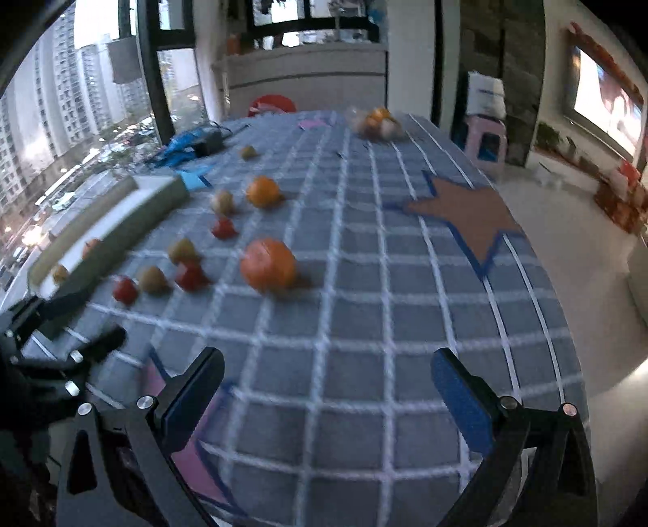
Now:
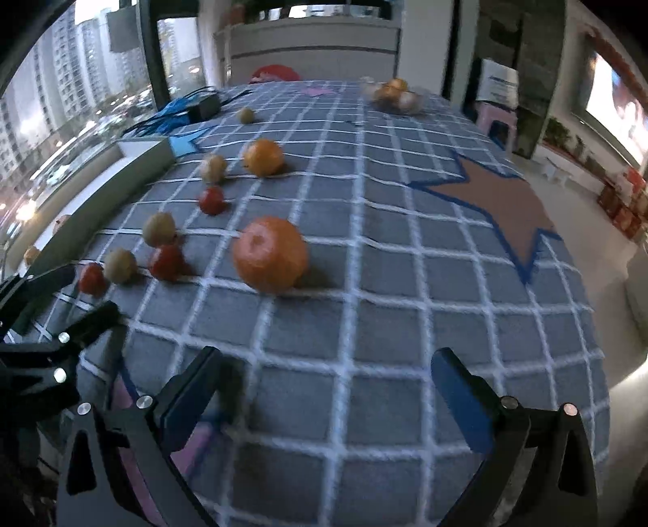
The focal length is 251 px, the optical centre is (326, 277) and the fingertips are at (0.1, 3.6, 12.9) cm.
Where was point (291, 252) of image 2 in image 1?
[284, 264]
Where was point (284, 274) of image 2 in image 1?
[279, 279]
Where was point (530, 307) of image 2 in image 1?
[486, 295]
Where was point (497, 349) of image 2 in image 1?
[451, 328]
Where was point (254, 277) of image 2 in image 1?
[257, 281]
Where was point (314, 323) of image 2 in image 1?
[300, 313]
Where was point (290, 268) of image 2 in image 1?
[283, 275]
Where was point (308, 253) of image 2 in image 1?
[297, 265]
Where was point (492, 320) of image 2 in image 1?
[446, 306]
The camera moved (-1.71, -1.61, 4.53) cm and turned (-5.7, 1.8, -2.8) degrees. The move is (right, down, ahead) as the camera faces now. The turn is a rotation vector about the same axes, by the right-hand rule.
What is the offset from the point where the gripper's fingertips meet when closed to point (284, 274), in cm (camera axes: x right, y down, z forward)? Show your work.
Match in image 1: (279, 279)
Lens distortion: small
Without the rotation = (279, 279) rotated by (5.7, -1.8, 2.8) degrees = (271, 251)
Shift in y = 251 - 274 = -23 px
Pixels from centre = 251 - 277 = -26 px
Depth = (focal length · move down - pixels from centre · move ahead) / shift = (251 · (-1.61) - (-26) · 4.53) / (-23) = (-404.11 - (-117.78)) / (-23) = -286.33 / (-23) = 12.4 cm
Right of the camera = (x - centre x) · depth / focal length = (284 - 326) · 12.4 / 251 = -2.1 cm
Down from the camera = (y - centre y) · depth / focal length = (274 - 277) · 12.4 / 251 = -0.1 cm
From the fingertips = (right, down, depth) - fingertips = (-2.1, -0.1, 12.4) - (0.1, 3.6, 12.9) = (-2.2, -3.7, -0.5) cm
Would closing now pinch that exact spot? no
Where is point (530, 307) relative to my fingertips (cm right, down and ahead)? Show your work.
Match in image 1: (486, 295)
Lens distortion: too large to triangulate
Depth ≈ 12.4 cm
Right of the camera ≈ 13.5 cm
Down from the camera ≈ 2.0 cm
From the fingertips = (right, down, depth) - fingertips = (13.5, 2.0, 12.4) - (0.1, 3.6, 12.9) = (13.4, -1.6, -0.5) cm
Would closing now pinch that exact spot? no
